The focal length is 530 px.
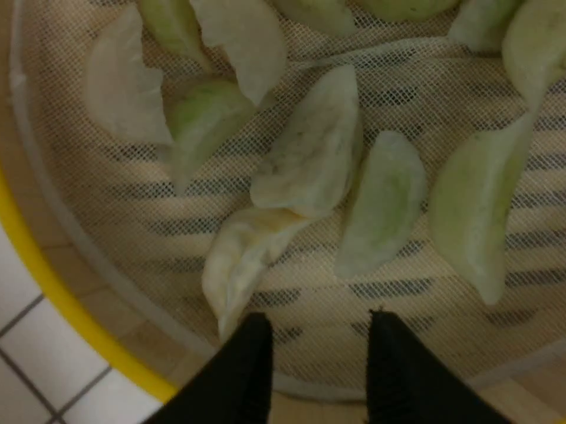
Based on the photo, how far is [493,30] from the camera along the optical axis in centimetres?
18.0

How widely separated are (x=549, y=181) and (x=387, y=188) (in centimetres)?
6.1

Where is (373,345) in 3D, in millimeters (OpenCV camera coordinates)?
(18, 27, 105)

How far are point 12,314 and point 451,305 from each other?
0.172 meters

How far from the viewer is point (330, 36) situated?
183 mm

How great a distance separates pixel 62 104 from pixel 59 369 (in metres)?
0.109

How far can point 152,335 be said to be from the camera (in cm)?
16.3

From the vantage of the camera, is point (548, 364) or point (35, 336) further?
point (35, 336)

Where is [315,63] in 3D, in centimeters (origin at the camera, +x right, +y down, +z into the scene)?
(1.1, -5.1, 18.3)

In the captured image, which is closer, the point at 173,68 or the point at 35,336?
the point at 173,68

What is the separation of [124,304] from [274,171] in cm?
6.3

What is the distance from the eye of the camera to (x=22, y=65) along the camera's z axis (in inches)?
6.55

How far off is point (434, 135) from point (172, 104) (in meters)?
0.089

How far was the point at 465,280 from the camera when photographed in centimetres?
17.5

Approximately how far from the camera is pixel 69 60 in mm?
176

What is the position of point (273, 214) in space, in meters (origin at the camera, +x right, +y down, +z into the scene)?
(-0.003, 0.001, 0.171)

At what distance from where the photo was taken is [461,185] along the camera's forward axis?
170 mm

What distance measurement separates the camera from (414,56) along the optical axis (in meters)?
0.185

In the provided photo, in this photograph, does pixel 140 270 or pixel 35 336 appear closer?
pixel 140 270

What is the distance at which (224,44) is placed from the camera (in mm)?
173

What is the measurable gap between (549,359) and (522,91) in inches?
3.53
